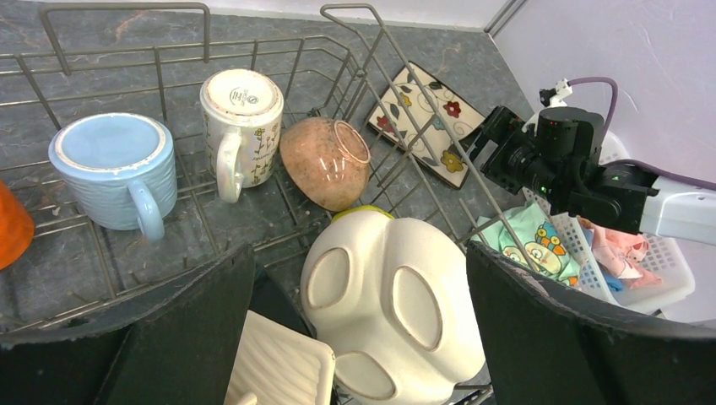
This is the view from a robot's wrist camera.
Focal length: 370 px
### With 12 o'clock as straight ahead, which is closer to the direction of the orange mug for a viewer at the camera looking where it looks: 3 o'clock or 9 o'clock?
9 o'clock

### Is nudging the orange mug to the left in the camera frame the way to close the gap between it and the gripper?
No

